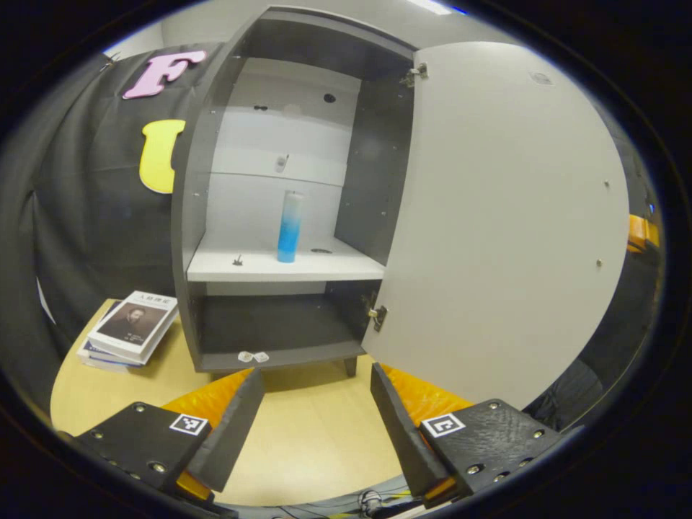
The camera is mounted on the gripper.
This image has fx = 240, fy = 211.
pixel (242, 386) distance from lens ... 11 centimetres
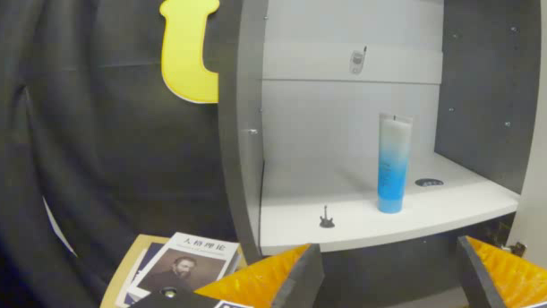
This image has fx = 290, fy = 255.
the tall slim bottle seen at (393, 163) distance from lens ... 32 centimetres
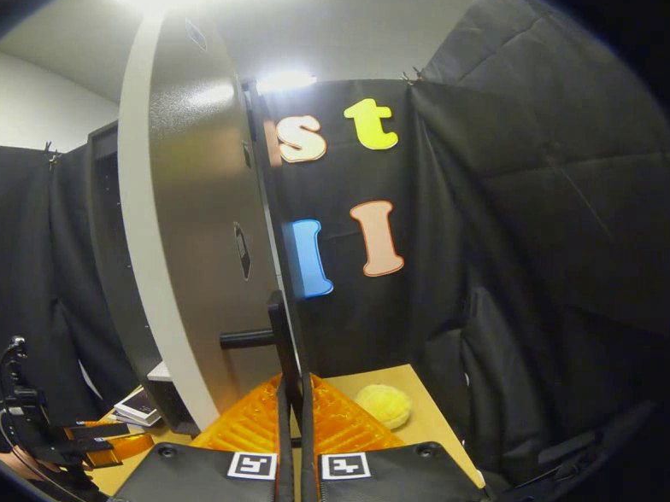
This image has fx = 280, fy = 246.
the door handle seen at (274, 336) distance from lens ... 11 centimetres
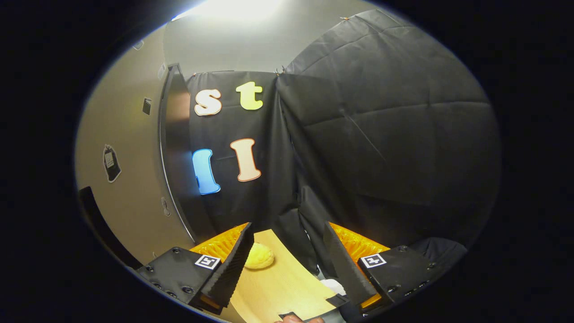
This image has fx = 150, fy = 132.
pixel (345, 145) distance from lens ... 33 centimetres
